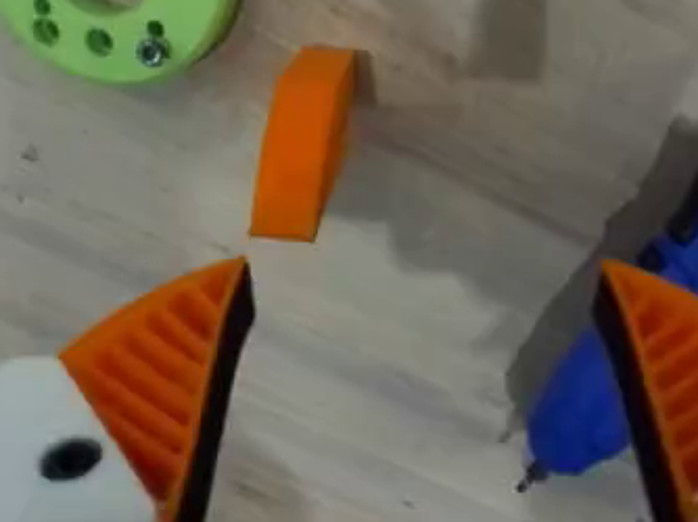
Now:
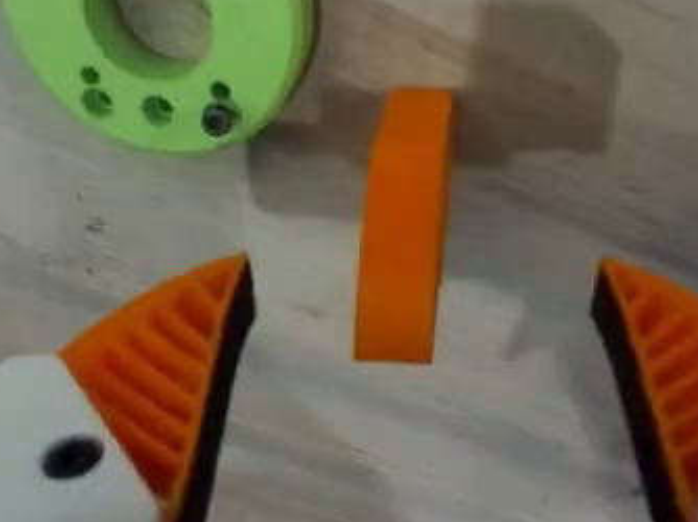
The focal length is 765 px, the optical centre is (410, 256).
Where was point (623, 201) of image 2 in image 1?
[493, 160]
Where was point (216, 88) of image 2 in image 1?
[152, 26]
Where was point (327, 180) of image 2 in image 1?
[243, 125]
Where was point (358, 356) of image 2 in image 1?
[252, 233]
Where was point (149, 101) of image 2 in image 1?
[92, 33]
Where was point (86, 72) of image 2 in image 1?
[39, 2]
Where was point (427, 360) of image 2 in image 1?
[308, 239]
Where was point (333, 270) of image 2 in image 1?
[243, 209]
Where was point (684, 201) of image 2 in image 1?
[543, 163]
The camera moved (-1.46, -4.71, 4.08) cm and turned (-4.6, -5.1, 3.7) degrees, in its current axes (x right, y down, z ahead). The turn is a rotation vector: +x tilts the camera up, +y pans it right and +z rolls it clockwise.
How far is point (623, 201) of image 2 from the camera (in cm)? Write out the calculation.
Same point in image 1: (493, 160)
Lens distortion: small
With the camera's turn undone = (493, 160) rotated by (4.6, 5.1, -3.7) degrees = (556, 88)
Disparity in y = 88 - 201 = -113 px
Pixels from centre = 88 - 256 = -168 px
Depth = (focal length × move down - pixels from centre × move ahead) / disparity = (765 × (-4.71) - (-168) × 4.08) / (-113) = (-3603.15 - (-685.44)) / (-113) = -2917.71 / (-113) = 25.8 cm
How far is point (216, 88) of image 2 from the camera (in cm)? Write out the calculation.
Same point in image 1: (152, 26)
Lens distortion: small
With the camera's turn undone = (152, 26) rotated by (4.6, 5.1, -3.7) degrees = (204, -20)
Disparity in y = -20 - 88 = -108 px
Pixels from centre = -20 - 256 = -276 px
Depth = (focal length × move down - pixels from centre × move ahead) / disparity = (765 × (-4.71) - (-276) × 4.08) / (-108) = (-3603.15 - (-1126.08)) / (-108) = -2477.07 / (-108) = 22.9 cm
